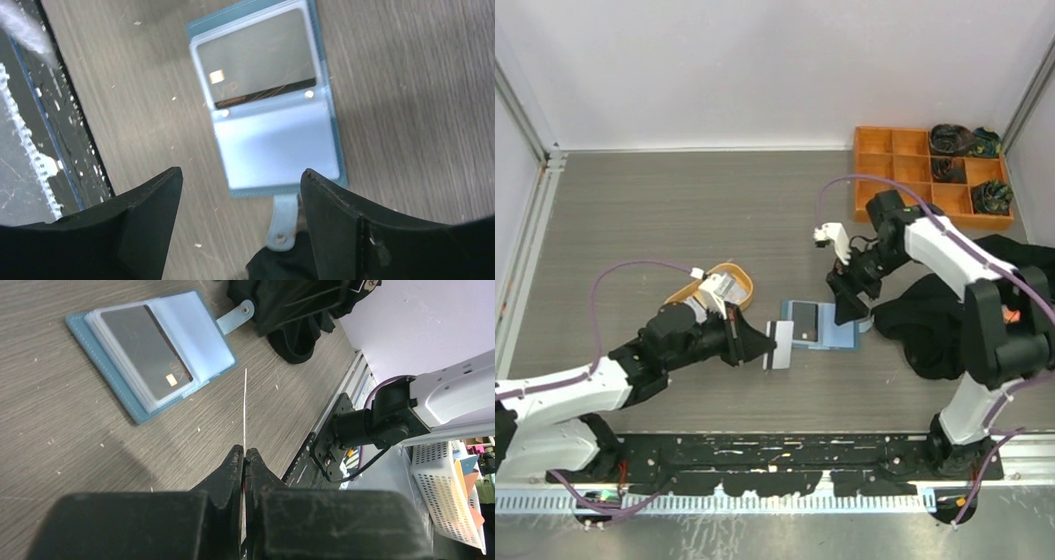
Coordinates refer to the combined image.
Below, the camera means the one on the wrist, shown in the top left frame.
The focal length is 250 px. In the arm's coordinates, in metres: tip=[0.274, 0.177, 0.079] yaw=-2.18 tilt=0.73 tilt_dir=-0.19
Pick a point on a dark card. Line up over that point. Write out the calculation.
Dark card: at (255, 67)
Spot straight below the gripper: (266, 150)
Error right in the image ≈ -0.009 m
Error up in the image ≈ 0.065 m
Image right, in the arm's axes = (cos(yaw), sin(yaw)) = (cos(-2.18), sin(-2.18)) = (-0.572, -0.820)
Image up, in the arm's axes = (-sin(yaw), cos(yaw)) = (0.820, -0.572)
Move = error right · image right + error up · image up = -0.009 · (-0.572, -0.820) + 0.065 · (0.820, -0.572) = (0.058, -0.030) m
Target = tip + move = (0.274, 0.177) + (0.058, -0.030) = (0.332, 0.147) m
Distance to move = √(0.058² + (-0.030)²) = 0.065 m
Lined up before the move (within 0.02 m)? 0.065 ≥ 0.02, so no
